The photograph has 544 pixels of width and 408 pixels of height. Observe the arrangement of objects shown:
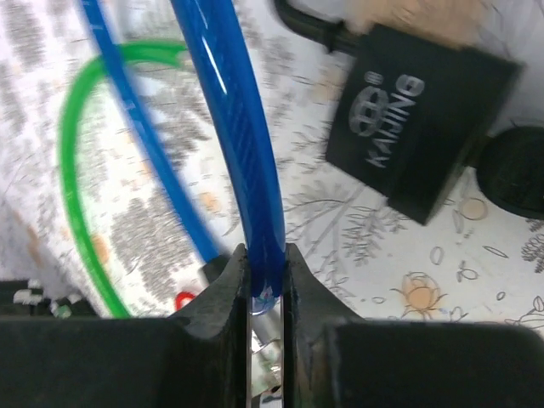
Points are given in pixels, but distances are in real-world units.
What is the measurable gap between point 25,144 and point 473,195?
41.4 centimetres

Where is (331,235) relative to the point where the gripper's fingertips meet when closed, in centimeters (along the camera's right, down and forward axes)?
(3.1, -0.5, 3.4)

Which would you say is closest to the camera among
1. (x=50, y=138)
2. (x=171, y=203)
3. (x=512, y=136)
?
(x=512, y=136)

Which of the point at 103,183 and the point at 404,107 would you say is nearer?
the point at 404,107

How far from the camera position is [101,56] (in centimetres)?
22.0

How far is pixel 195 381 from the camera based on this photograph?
0.05m

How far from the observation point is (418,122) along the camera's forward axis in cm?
11.5

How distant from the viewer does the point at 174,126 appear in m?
0.23

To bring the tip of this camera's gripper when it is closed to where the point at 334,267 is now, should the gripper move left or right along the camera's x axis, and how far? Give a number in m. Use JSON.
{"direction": "right", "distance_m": 0.034}

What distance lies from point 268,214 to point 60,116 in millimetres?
285

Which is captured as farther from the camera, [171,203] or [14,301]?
[14,301]

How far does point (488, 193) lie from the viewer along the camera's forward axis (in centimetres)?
11.6

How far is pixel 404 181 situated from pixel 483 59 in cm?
4.2

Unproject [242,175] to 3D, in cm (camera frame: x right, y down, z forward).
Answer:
(-0.8, -0.8, 9.8)

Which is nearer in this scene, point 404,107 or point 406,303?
point 404,107

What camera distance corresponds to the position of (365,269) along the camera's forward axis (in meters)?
0.18

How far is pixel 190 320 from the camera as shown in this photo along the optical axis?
0.07 meters

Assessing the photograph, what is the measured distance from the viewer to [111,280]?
0.36 metres

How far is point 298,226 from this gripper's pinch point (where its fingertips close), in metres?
0.05

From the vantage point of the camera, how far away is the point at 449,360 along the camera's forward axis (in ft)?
0.10

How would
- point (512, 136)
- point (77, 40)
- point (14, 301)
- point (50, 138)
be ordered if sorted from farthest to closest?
1. point (14, 301)
2. point (50, 138)
3. point (77, 40)
4. point (512, 136)

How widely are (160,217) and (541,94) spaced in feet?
0.76

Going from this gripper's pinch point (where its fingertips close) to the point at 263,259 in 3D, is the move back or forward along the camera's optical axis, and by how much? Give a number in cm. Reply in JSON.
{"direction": "back", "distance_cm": 3.5}

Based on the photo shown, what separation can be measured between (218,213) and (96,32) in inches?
5.08

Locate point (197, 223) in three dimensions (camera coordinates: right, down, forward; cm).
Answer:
(-4.7, 1.3, 23.4)

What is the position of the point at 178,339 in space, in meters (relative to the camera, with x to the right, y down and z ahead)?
(-0.010, 0.015, 0.039)

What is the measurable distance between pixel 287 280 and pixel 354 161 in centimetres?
5.4
